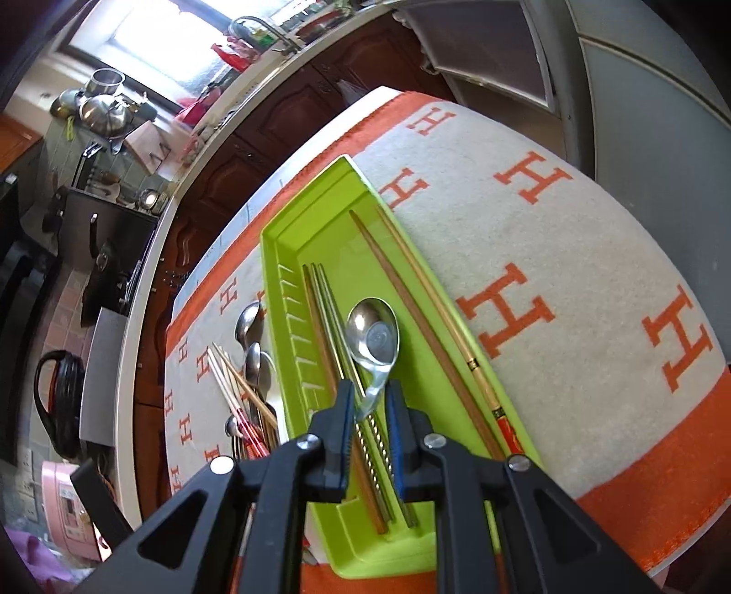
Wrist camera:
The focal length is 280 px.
> What's the depth to the green tray at 293,247, in cm?
Approximately 28.5 centimetres.
> How far is the green tray at 293,247 from the steel spoon at 373,336, in cm?
Looks like 15.5 centimetres.
> Is distance camera to point 505,95 smaller than 20 centimetres?
Nope.
> Say the depth of the steel spoon at 373,336. Give it in cm.
18.7 centimetres.
> Report the depth value at point 217,290. Give it in cm.
Close to 40.0 centimetres.
> Distance from point 505,95 to point 217,290, in cm?
About 83.8 centimetres.
> Give me the depth of point 567,194. Give it in cm.
I'd estimate 14.4 centimetres.
> Which would the camera see as farther away: point 322,246 or point 593,325?
That's point 322,246.
